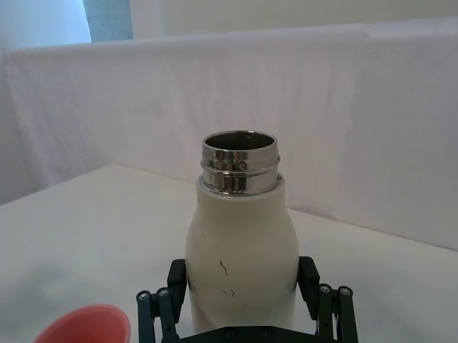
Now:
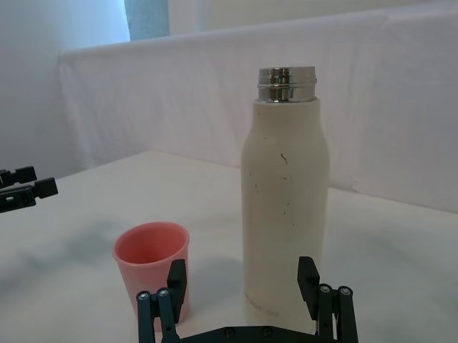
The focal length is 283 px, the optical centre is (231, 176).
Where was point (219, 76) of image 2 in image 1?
[184, 89]
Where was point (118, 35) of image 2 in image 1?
[76, 31]
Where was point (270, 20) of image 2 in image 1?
[240, 25]
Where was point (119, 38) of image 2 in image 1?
[77, 34]
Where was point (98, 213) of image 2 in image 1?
[41, 255]
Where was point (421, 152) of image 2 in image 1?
[404, 183]
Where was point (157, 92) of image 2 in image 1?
[116, 102]
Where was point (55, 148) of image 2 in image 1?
[5, 160]
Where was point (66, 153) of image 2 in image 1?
[20, 164]
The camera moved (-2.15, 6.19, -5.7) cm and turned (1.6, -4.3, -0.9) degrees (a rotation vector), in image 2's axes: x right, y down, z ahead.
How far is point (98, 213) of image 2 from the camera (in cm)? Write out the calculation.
Match in image 1: (41, 255)
Lens distortion: small
Without the rotation = (41, 255) rotated by (-1.6, 4.3, 0.9) degrees = (68, 257)
Disparity in y = 257 - 213 = 44 px
Pixels from centre = 257 - 176 = 81 px
Depth = (focal length * move down - pixels from centre * move ahead) / disparity = (283 * 6.19 - 81 * (-5.7)) / 44 = (1751.77 - (-461.7)) / 44 = 2213.47 / 44 = 50.3 cm
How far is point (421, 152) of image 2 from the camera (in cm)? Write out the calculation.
Match in image 1: (404, 183)
Lens distortion: small
Without the rotation = (404, 183) rotated by (-1.6, 4.3, 0.9) degrees = (435, 195)
Disparity in y = 195 - 152 = 43 px
Pixels from centre = 195 - 176 = 19 px
Depth = (focal length * move down - pixels from centre * move ahead) / disparity = (283 * 6.19 - 19 * (-5.7)) / 43 = (1751.77 - (-108.3)) / 43 = 1860.07 / 43 = 43.3 cm
